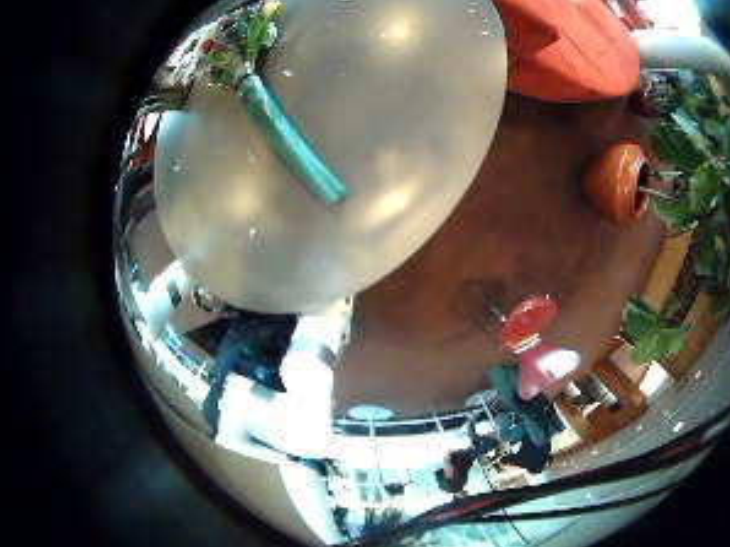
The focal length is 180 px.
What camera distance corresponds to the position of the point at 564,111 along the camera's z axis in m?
0.39

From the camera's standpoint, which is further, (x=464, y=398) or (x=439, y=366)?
(x=464, y=398)

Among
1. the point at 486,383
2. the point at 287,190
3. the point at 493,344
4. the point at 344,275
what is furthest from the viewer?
the point at 486,383

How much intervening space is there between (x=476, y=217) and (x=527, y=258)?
2.045 ft

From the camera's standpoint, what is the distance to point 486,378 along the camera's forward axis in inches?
76.32

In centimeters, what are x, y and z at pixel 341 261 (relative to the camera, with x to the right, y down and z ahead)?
(-3.9, -2.0, 32.3)

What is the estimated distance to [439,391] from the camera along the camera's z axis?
6.747ft

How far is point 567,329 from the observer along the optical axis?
4.771 feet

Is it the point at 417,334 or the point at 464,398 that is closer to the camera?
the point at 417,334

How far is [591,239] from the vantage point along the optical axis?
80.9 cm

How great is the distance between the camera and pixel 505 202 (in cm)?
84.7

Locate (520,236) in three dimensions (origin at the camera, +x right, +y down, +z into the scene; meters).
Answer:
(1.062, -0.227, 0.945)

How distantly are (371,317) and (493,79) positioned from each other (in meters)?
1.45

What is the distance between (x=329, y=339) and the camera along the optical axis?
1.260ft

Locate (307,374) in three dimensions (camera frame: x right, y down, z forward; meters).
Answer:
(-0.105, 0.164, 0.304)

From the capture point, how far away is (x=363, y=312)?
1.42 metres

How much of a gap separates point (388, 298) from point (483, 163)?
108.7cm

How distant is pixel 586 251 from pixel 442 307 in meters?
1.61

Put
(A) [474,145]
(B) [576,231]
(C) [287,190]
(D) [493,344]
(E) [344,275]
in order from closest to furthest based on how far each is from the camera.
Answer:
(A) [474,145]
(C) [287,190]
(E) [344,275]
(B) [576,231]
(D) [493,344]

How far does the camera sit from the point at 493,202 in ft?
2.84

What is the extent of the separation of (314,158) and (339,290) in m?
0.22

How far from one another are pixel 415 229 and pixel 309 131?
21.9 cm

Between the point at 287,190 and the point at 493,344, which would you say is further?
the point at 493,344
